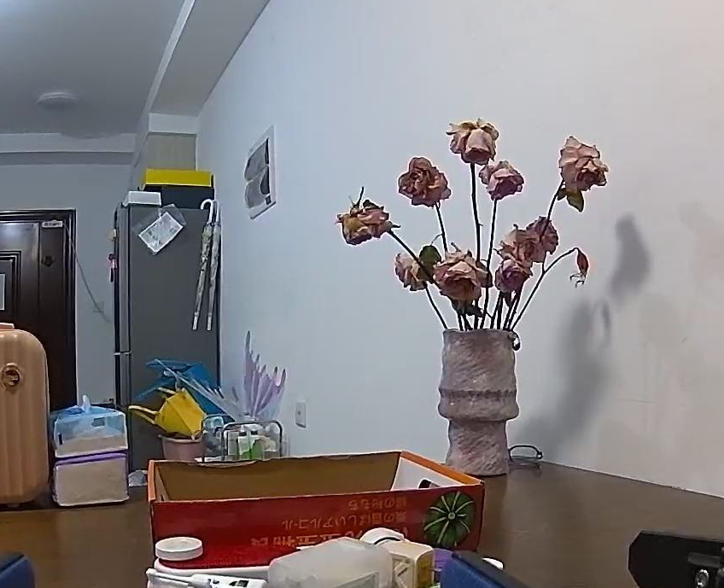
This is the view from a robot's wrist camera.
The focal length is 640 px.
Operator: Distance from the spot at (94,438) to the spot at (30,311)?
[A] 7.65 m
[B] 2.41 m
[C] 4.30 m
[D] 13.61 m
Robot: [C] 4.30 m
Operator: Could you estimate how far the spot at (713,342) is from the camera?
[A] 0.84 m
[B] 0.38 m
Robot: [A] 0.84 m
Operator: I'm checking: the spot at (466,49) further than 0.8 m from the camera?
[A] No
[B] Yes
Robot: [B] Yes
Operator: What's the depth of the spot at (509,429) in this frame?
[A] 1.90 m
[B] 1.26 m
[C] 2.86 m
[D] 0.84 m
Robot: [B] 1.26 m
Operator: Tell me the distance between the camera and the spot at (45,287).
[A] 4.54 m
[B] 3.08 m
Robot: [A] 4.54 m
